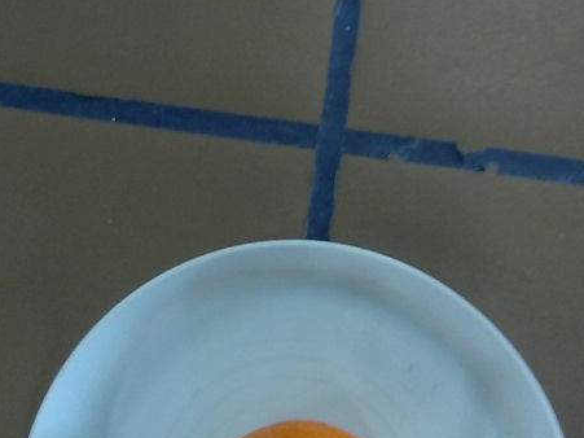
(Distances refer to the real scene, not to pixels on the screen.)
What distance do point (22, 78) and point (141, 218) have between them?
74 mm

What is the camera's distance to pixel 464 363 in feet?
0.705

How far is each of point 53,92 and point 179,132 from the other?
53mm

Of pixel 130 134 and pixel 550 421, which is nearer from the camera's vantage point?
pixel 550 421

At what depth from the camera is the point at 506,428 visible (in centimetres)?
21.2

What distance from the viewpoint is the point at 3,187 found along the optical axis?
228 mm

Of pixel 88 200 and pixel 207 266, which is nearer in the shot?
pixel 207 266

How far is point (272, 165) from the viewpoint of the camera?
0.752 ft

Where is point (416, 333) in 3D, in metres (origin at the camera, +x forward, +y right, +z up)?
(0.217, 0.044, -0.041)

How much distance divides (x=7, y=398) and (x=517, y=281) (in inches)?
7.70

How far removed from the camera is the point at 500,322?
0.224m

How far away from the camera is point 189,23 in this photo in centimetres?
23.4

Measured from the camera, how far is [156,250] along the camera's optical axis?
0.742ft

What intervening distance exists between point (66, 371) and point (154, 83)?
0.366ft

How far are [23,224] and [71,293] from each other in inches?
1.29

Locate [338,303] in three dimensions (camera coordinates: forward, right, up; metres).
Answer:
(0.217, 0.017, -0.031)

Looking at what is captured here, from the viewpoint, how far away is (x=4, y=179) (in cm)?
22.8

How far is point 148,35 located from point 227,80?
3.7 centimetres

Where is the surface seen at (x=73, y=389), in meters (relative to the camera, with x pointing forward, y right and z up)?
(0.205, -0.076, -0.059)

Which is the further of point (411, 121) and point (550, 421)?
point (411, 121)

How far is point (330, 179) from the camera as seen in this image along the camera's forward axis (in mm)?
229
